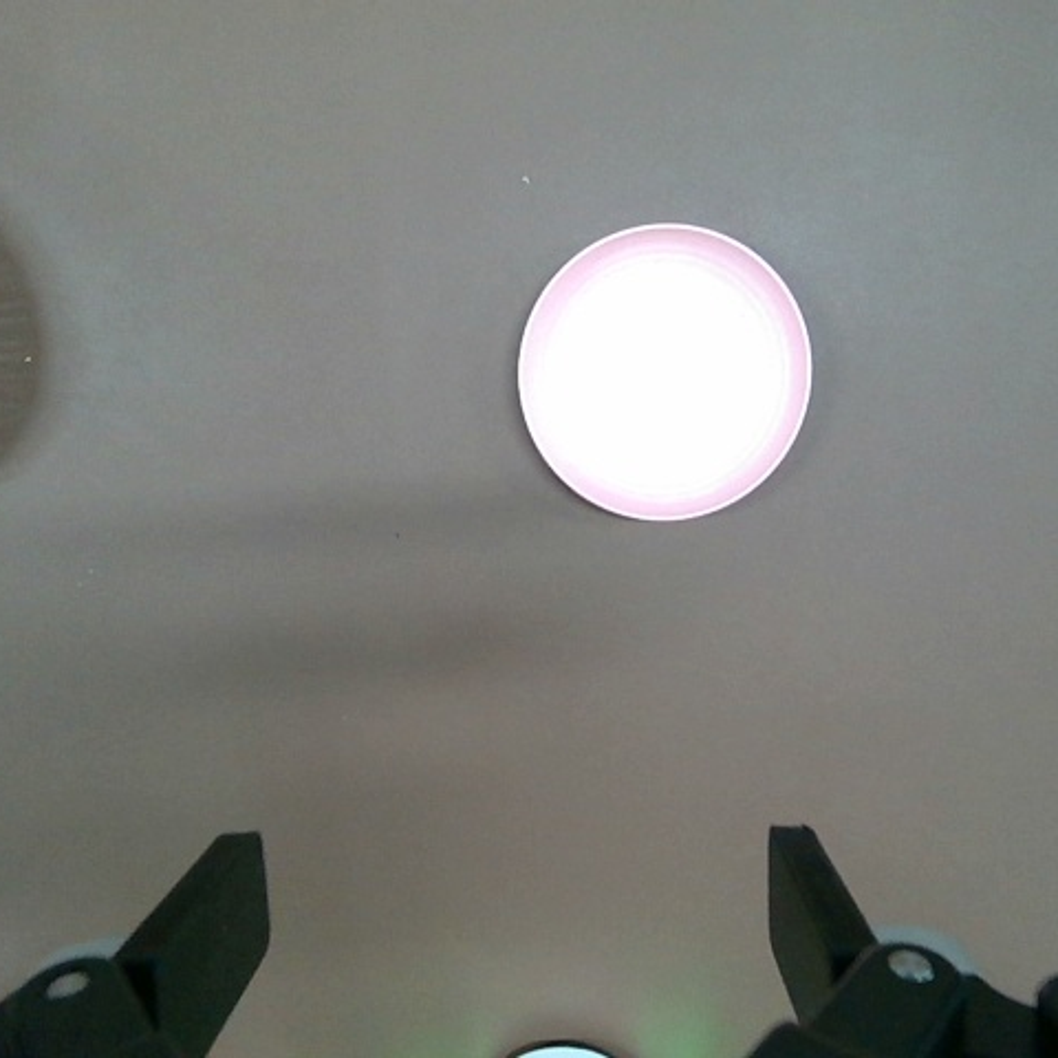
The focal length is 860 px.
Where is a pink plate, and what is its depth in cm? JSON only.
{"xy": [664, 351], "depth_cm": 58.9}
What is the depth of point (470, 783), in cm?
66.0
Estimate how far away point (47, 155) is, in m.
0.58
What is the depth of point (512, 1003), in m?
0.69
